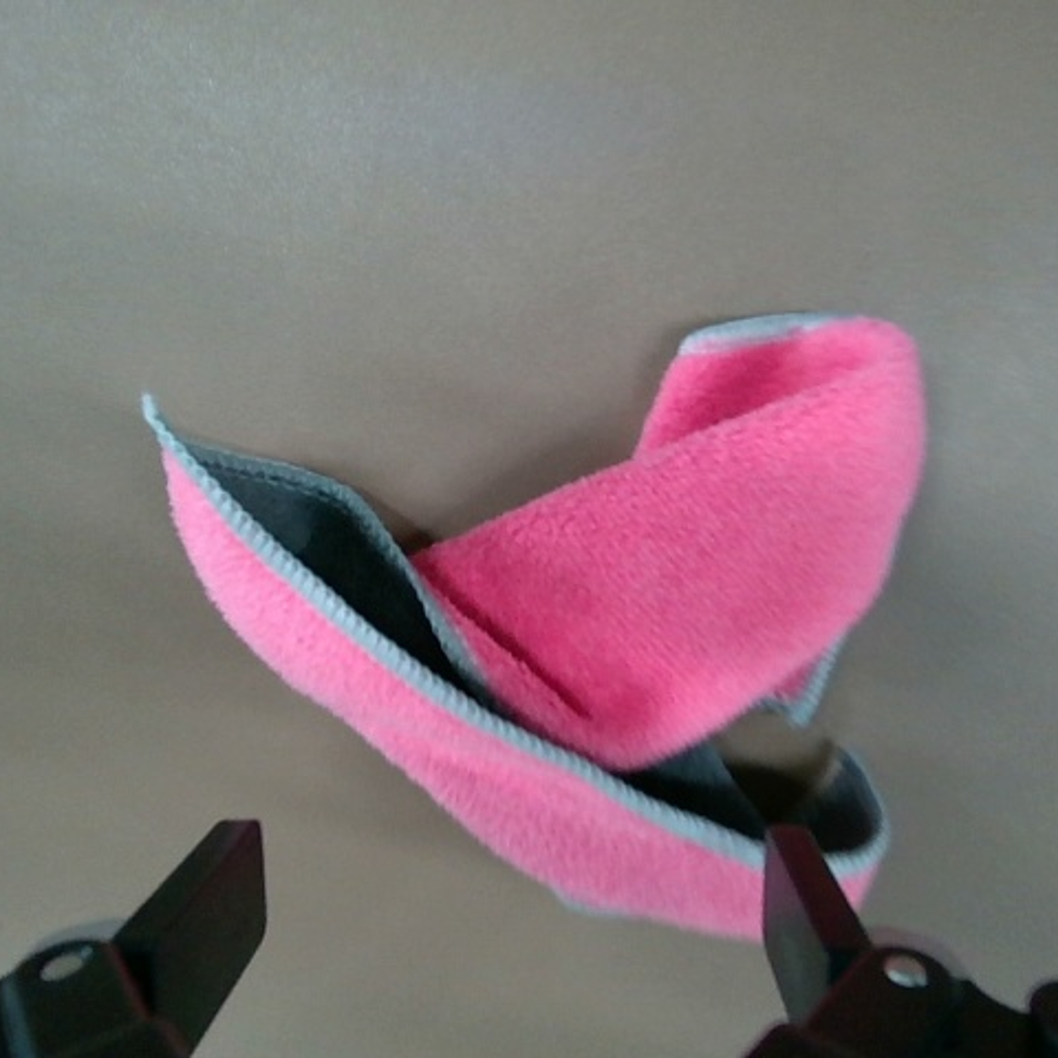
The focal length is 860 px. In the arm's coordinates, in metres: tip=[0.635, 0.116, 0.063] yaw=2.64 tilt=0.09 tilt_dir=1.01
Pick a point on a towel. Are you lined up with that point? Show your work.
Towel: at (552, 666)
Going straight down, the gripper lands at: (527, 793)
Error right in the picture ≈ 0.005 m
Error up in the picture ≈ 0.023 m
Picture right, in the arm's axes = (cos(yaw), sin(yaw)) = (cos(2.64), sin(2.64)) = (-0.877, 0.481)
Picture up, in the arm's axes = (-sin(yaw), cos(yaw)) = (-0.481, -0.877)
Move = error right × picture right + error up × picture up = 0.005 × (-0.877, 0.481) + 0.023 × (-0.481, -0.877) = (-0.015, -0.018) m
Target = tip + move = (0.635, 0.116) + (-0.015, -0.018) = (0.620, 0.098) m
Distance to move = √((-0.015)² + (-0.018)²) = 0.023 m
Lined up (within 0.02 m)? 0.023 ≥ 0.02, so no
